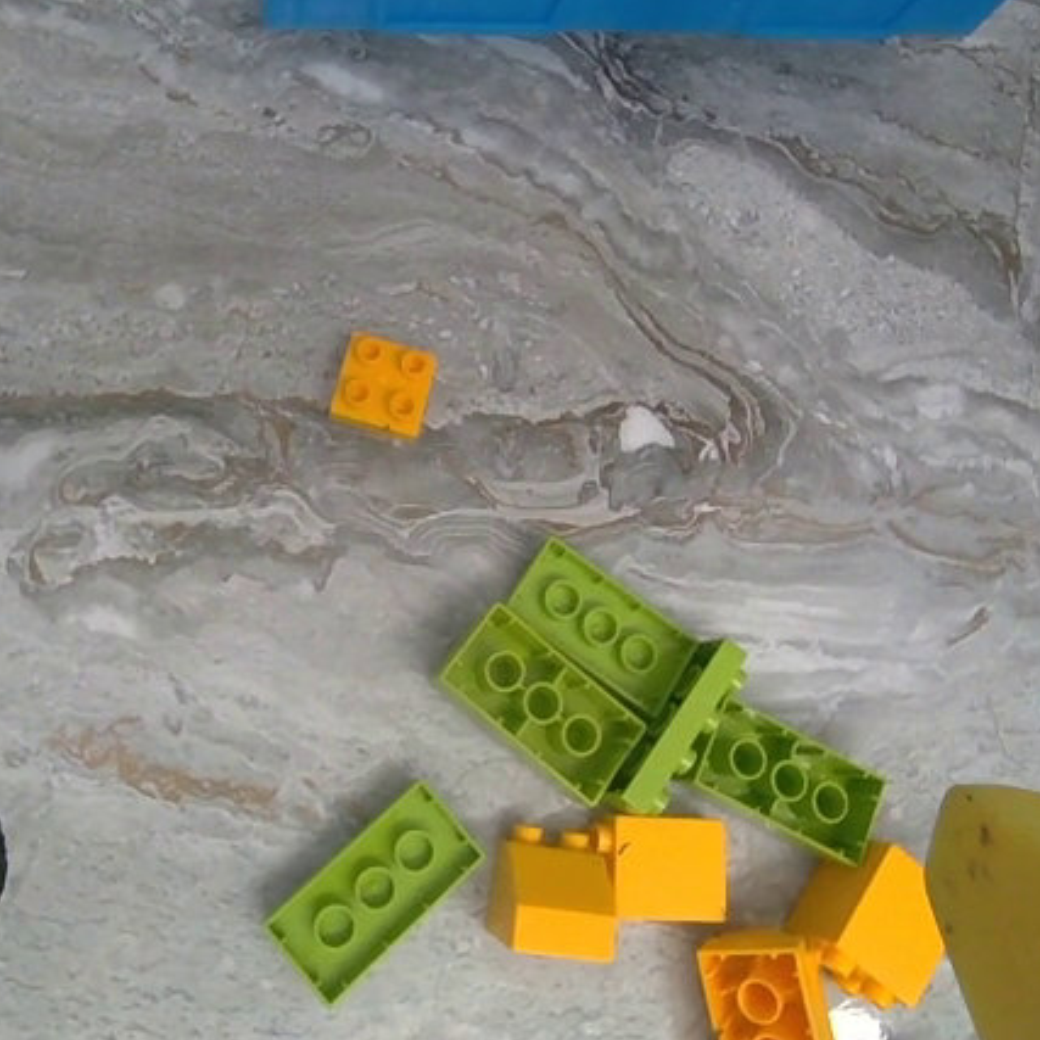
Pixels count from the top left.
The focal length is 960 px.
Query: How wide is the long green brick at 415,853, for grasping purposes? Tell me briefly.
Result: The width of the long green brick at 415,853 is 31 mm.
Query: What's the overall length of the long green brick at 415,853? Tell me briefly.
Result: Measured end to end, the long green brick at 415,853 is approximately 63 mm.
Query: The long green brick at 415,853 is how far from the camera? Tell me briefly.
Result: The long green brick at 415,853 has a depth from the camera of 299 mm.
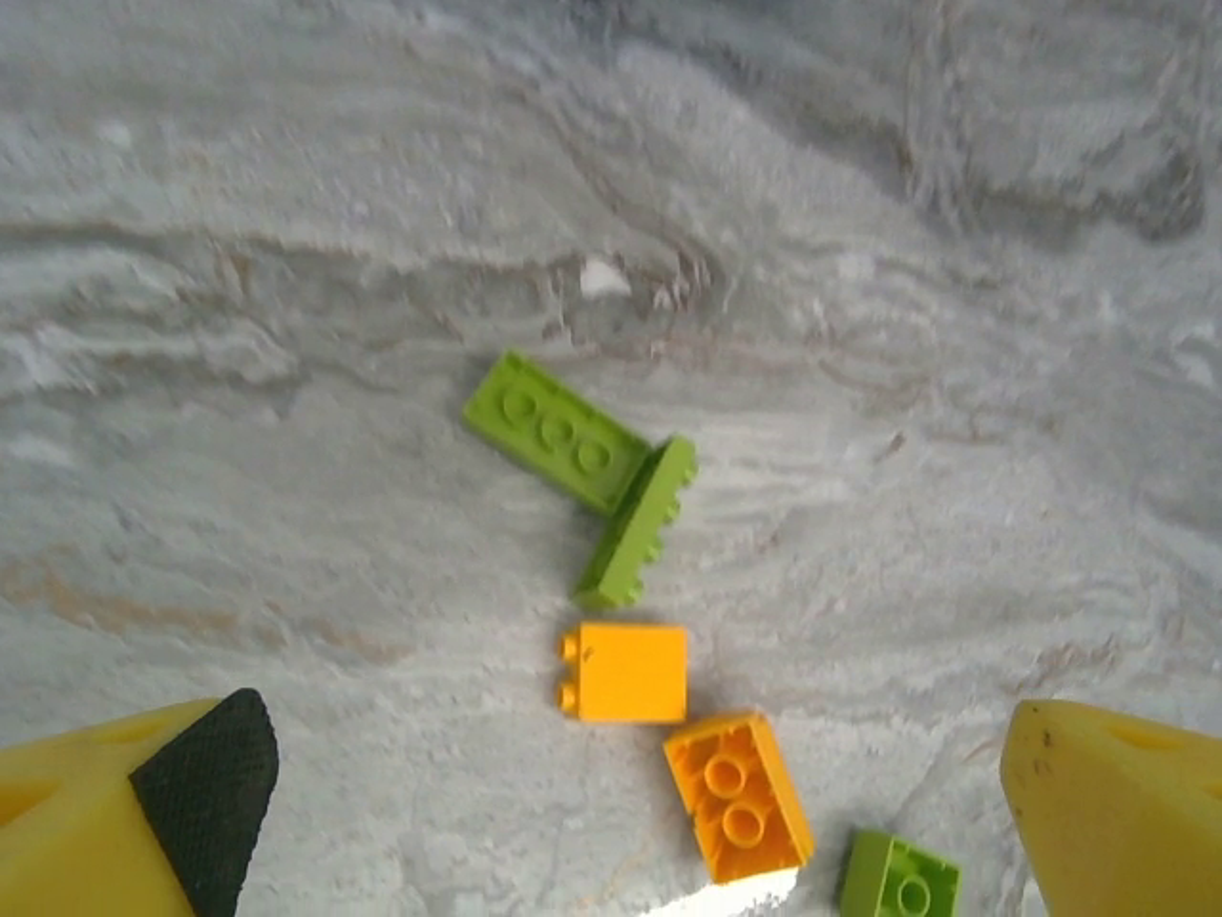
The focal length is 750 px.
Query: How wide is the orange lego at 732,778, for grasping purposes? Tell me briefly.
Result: The width of the orange lego at 732,778 is 34 mm.
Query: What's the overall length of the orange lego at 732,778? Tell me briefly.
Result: Measured end to end, the orange lego at 732,778 is approximately 50 mm.
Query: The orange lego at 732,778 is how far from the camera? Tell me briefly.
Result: The orange lego at 732,778 has a depth from the camera of 244 mm.
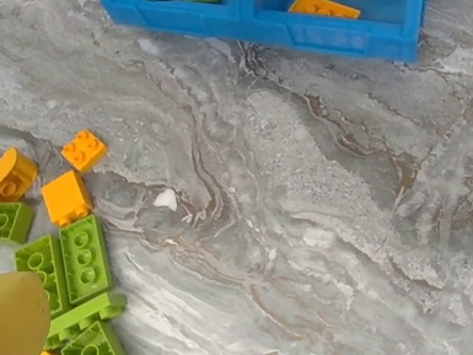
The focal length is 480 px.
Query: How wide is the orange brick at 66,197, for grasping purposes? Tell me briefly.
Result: The width of the orange brick at 66,197 is 36 mm.
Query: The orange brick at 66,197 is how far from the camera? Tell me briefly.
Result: The orange brick at 66,197 has a depth from the camera of 410 mm.
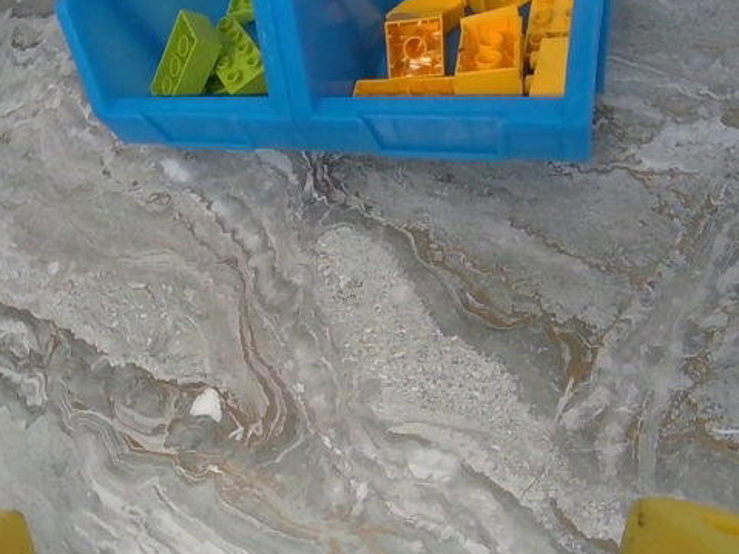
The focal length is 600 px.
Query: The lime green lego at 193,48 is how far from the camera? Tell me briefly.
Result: The lime green lego at 193,48 has a depth from the camera of 376 mm.
